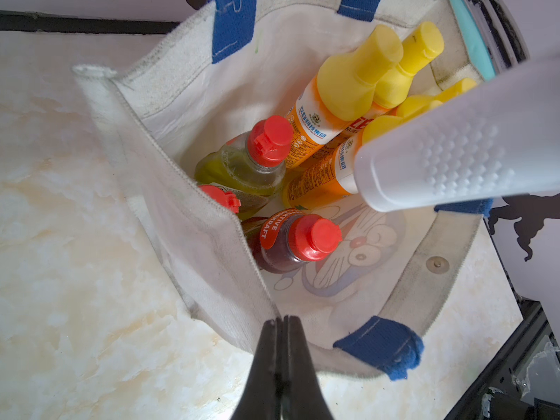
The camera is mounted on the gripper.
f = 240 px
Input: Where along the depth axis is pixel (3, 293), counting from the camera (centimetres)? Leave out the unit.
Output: 23.2
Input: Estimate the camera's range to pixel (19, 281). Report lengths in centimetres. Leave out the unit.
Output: 23.8
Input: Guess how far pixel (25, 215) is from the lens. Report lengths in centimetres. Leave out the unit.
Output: 24.8
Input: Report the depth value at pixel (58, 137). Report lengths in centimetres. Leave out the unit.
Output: 27.1
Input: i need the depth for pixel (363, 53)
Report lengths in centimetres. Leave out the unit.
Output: 17.1
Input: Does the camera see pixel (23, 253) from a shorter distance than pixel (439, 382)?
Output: Yes
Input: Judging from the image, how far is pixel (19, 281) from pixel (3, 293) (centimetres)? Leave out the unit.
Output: 1.4
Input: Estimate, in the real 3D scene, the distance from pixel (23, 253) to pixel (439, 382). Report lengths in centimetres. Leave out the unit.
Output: 63.6
